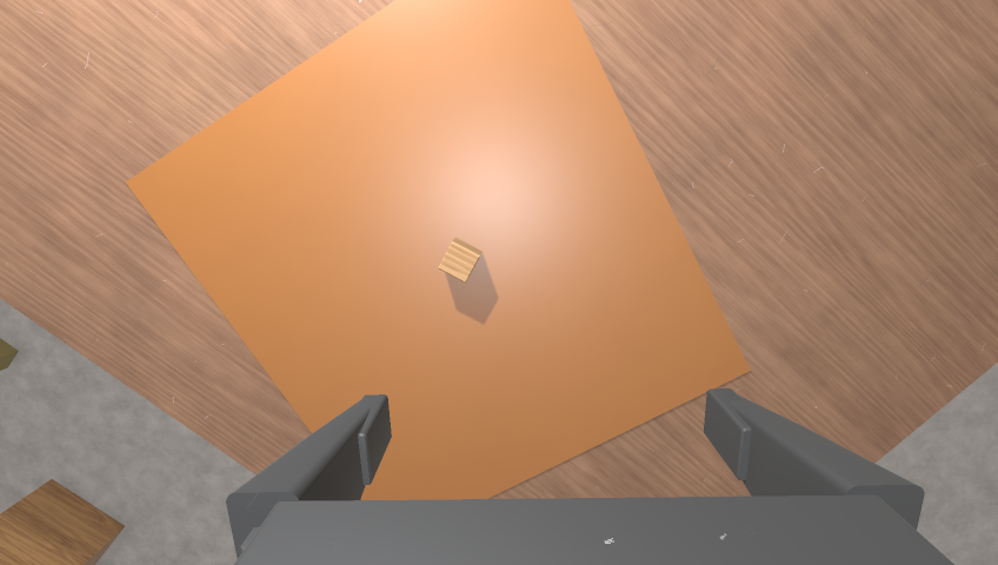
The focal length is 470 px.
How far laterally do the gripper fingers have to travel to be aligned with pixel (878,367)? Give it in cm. right: 32.3 cm
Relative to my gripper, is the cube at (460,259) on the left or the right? left
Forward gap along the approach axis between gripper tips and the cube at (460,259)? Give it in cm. about 23.1 cm
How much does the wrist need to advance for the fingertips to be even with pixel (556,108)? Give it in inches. about 10.2 in
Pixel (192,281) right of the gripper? no
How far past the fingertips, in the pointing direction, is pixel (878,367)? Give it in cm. about 25.9 cm
